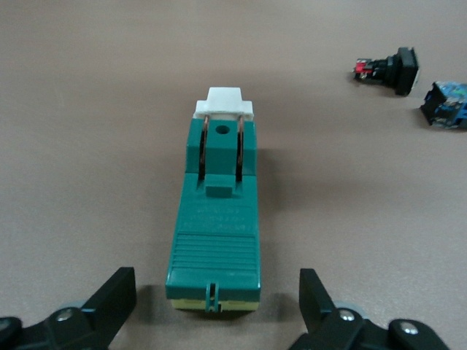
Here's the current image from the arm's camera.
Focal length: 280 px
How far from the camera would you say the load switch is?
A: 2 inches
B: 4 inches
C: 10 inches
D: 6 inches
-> D
